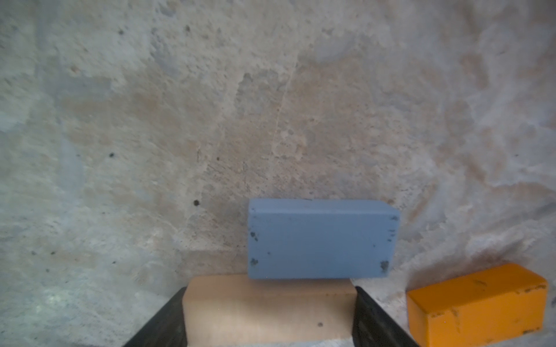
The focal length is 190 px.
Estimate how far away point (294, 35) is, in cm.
7.3
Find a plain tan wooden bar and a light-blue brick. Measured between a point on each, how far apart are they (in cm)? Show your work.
Plain tan wooden bar: pixel (238, 310), depth ≈ 8.2 cm
Light-blue brick: pixel (311, 239), depth ≈ 7.6 cm
Offset across the image ≈ 4.1 cm
Depth offset = 8.2 − 7.6 = 0.6 cm
Total distance = √(offset across the image² + depth offset²) = √(4.1² + 0.6²) = 4.1 cm
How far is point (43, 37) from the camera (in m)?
0.069
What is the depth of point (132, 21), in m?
0.069
